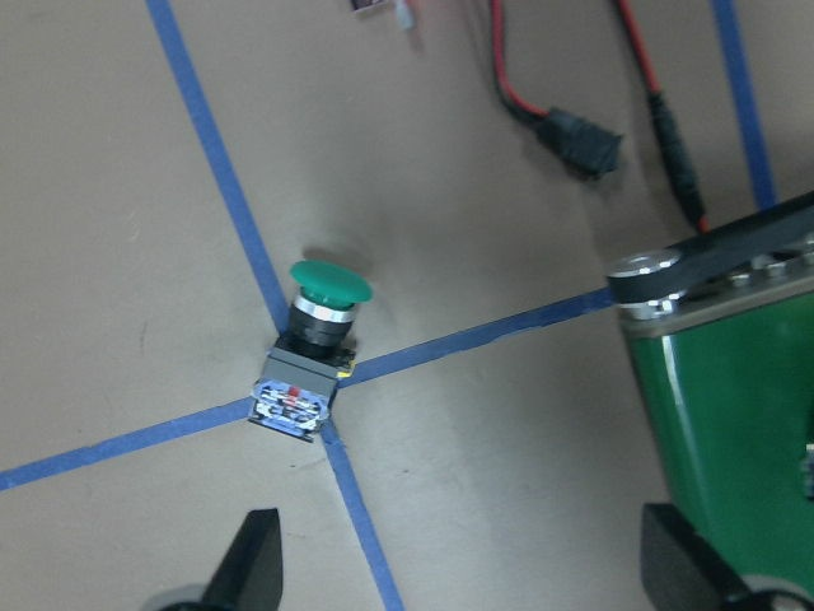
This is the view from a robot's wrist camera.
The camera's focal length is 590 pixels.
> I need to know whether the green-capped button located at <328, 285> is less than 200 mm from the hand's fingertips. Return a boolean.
True
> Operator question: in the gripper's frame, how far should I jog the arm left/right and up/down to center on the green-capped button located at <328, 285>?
Left: 49 mm, up: 56 mm
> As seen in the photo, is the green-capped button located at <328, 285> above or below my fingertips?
Above
